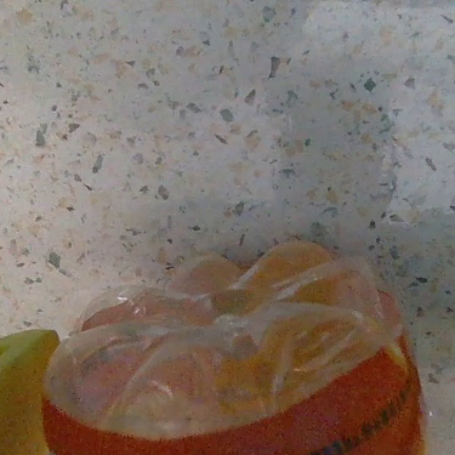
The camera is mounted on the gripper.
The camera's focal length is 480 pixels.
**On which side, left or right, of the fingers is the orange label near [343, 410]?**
right

